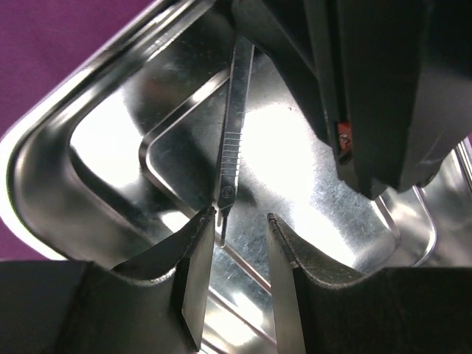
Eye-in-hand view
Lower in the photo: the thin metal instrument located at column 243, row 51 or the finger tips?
the finger tips
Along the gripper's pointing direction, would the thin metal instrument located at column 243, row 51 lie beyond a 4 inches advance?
nope
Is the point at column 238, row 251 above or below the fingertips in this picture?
below
